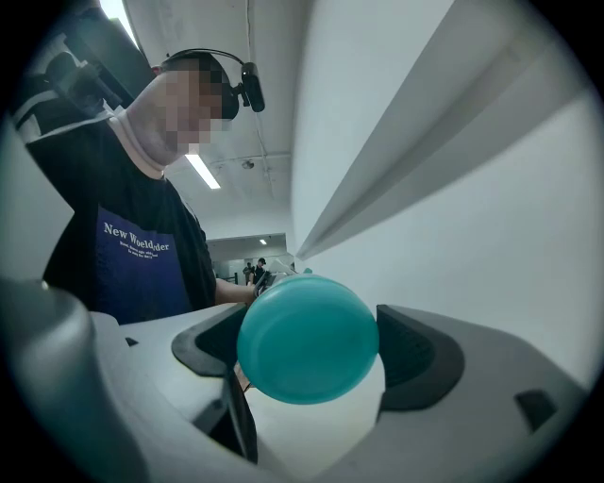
Input: i need the depth for the surface at (221, 179)
Use a full sentence.
Output: The camera depth at the surface at (221, 179) is 274 cm.
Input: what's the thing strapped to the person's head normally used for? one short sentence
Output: It looks like a head-mounted camera, which is normally used to record video from the wearer's point of view.
Input: the long lamp at (204, 173) further from lens than the surface at (341, 256)
Reply YES or NO.
Output: YES.
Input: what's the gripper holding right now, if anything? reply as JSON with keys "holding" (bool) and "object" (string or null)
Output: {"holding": true, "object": "rounded teal object"}
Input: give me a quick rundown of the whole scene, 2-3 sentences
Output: A fisheye view looks out past gripper jaws with a rounded teal item between them. A person in a dark printed T-shirt and a head-worn device stands on the left, with their face pixelated. The room has pale walls and bright ceiling lights, and there are other people in the background.
